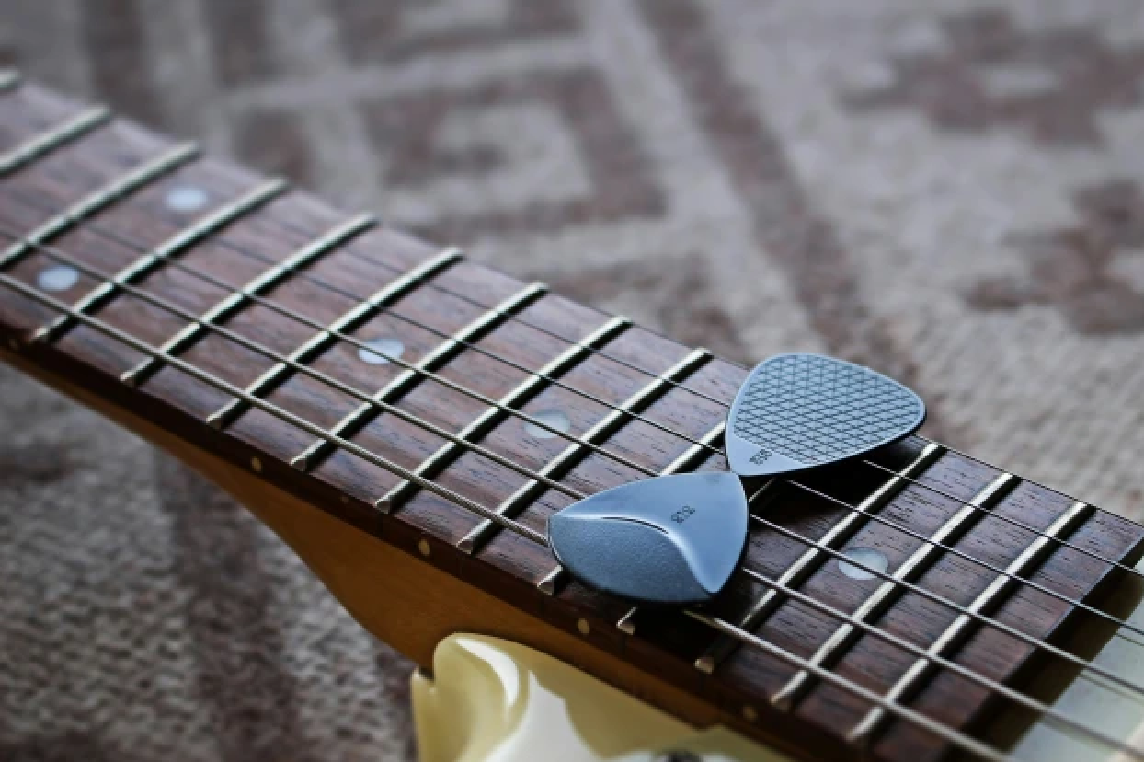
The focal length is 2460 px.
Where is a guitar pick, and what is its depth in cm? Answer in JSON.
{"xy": [815, 415], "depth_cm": 36.2}
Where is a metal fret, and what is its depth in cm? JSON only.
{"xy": [420, 372], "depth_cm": 37.8}
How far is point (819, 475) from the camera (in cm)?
35.7
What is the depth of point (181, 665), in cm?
44.6
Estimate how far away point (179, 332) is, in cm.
38.5
